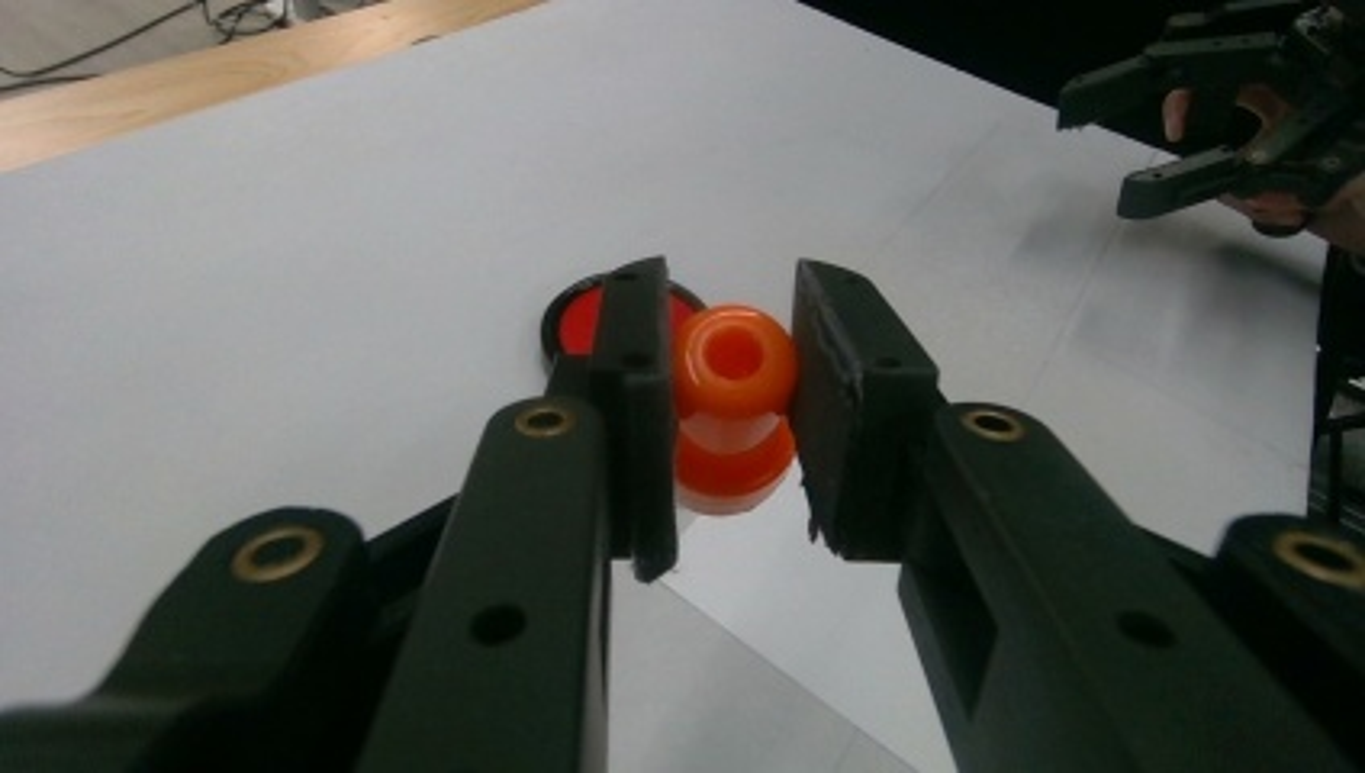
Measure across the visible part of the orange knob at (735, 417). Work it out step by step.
True size ≈ 3.3 cm
Opposite edges: (735, 307), (735, 510)
Size in pixels = 510 − 307 = 203 px
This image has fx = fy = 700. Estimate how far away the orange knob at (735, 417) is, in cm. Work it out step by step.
Distance from the camera = focal length × true size ÷ size in pixels = 700 × 3.3 ÷ 203 = 11.4 cm
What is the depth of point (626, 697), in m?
0.188
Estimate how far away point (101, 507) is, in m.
0.200
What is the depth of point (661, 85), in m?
0.425
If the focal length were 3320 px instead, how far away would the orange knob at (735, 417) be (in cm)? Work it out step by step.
Distance from the camera = focal length × true size ÷ size in pixels = 3320 × 3.3 ÷ 203 = 54.0 cm
